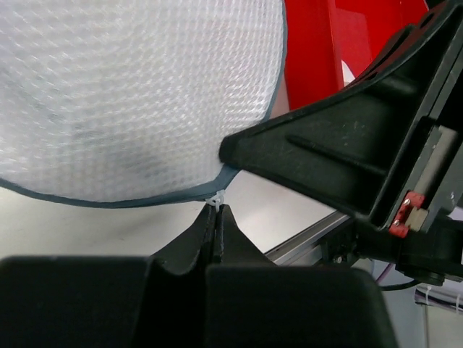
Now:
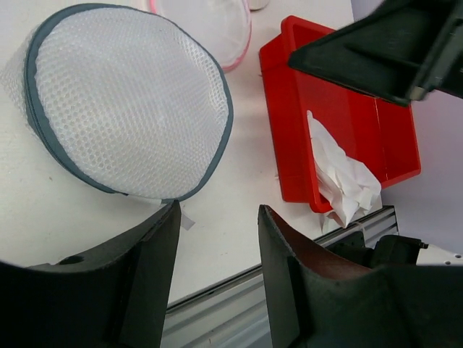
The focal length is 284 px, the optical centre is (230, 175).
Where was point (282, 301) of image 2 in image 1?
on the gripper
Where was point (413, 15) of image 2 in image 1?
moved
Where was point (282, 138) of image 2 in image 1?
[300, 83]
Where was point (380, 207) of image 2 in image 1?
hidden
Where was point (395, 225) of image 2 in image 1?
hidden
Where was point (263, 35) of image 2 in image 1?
out of view
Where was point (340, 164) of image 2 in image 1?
hidden
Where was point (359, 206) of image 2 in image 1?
hidden
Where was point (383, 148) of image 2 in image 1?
hidden
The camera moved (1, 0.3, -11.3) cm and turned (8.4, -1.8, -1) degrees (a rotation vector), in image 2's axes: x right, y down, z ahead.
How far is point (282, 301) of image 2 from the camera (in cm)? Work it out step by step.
Match in image 1: it moves with the camera, so can't triangulate
Depth ≈ 8.1 cm
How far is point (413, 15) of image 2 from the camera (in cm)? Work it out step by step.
Match in image 1: it moved, so can't triangulate
Depth ≈ 17.4 cm
